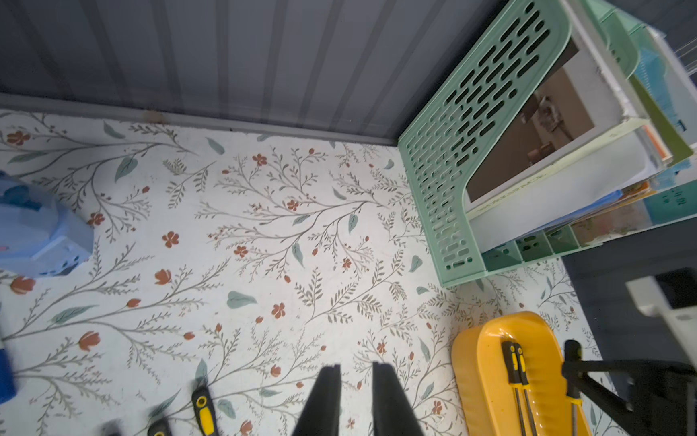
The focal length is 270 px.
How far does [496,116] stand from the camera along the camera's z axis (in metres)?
0.320

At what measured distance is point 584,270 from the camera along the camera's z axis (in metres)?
0.576

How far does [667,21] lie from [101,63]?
749 millimetres

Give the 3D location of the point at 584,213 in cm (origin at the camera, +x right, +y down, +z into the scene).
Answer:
(25.5, -0.4, 28.8)

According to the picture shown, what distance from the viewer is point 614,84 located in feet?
0.746

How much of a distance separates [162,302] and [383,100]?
1.270 ft

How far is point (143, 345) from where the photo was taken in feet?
0.856

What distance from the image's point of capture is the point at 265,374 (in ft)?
0.949

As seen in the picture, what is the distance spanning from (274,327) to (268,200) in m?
0.151

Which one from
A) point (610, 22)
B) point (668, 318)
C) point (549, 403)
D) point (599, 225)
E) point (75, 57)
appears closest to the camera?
point (668, 318)

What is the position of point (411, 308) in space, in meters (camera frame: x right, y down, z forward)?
(0.091, 0.123, 0.384)

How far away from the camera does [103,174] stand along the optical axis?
30.0 cm

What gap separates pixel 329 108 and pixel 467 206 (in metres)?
0.249

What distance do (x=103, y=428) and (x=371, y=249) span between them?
32.0 centimetres

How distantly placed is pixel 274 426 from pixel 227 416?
47 millimetres

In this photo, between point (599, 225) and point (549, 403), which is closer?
point (549, 403)

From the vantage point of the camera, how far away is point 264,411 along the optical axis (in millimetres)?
276

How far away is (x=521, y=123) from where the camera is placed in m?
0.296

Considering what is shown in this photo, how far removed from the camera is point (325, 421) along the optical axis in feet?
0.217

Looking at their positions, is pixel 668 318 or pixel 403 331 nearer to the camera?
pixel 668 318

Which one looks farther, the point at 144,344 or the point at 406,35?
the point at 406,35

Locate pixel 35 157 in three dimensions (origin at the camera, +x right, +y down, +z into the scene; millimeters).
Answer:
(-320, -57, 282)

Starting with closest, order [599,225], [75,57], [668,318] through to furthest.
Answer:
1. [668,318]
2. [75,57]
3. [599,225]
